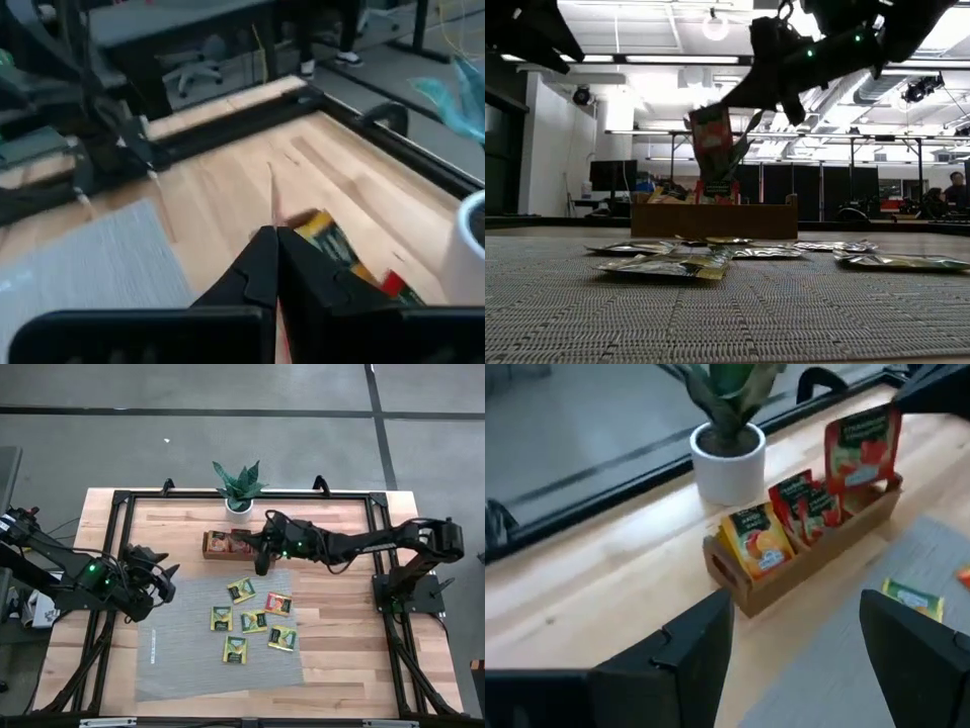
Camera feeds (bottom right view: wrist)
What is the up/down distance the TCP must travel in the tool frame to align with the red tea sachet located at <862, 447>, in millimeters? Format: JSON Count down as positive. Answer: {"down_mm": -43}
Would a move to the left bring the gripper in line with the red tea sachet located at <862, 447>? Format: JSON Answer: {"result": false}
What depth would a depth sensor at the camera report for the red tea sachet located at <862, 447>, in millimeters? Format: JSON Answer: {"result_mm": 252}
